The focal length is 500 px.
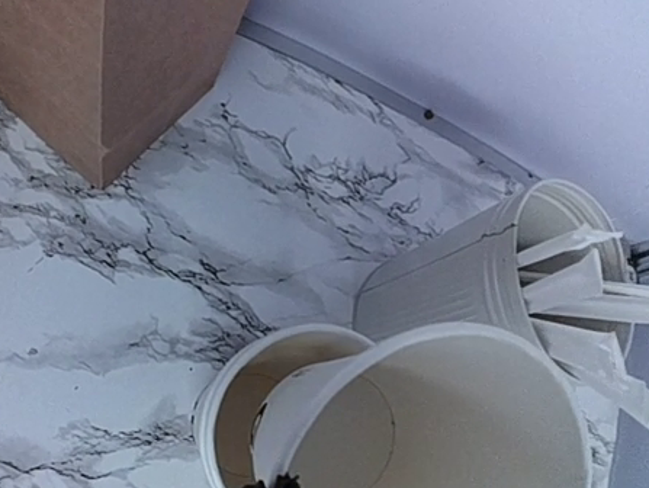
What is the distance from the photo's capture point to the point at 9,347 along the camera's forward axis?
24.6 centimetres

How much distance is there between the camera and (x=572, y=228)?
0.275 m

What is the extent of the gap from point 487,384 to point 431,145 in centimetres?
32.1

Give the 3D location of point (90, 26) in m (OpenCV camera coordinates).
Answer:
(-0.084, -0.081, 0.159)

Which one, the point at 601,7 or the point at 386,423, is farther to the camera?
the point at 601,7

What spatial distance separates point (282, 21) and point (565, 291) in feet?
1.099

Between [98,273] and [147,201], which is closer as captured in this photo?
[98,273]

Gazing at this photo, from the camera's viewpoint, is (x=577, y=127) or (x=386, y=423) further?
(x=577, y=127)

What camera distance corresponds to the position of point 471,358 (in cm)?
12.4

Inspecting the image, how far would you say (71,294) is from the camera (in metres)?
0.272

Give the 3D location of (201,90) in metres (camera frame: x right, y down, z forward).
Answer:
(-0.084, -0.107, 0.331)

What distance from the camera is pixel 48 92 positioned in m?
0.221

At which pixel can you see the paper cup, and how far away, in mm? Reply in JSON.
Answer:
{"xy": [449, 475], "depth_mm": 153}

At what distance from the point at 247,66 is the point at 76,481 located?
1.041 ft

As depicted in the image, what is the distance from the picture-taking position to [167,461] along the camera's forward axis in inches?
10.49

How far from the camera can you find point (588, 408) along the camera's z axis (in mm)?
421

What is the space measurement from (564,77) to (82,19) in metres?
0.368

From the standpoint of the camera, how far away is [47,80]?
0.210 metres
